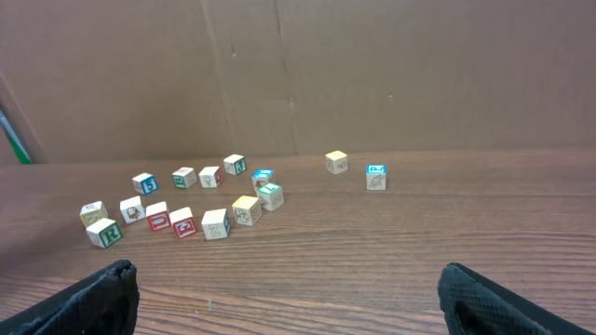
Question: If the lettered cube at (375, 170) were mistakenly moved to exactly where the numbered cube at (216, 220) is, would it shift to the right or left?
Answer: Left

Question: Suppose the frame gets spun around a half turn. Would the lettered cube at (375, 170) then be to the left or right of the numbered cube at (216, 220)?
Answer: Left

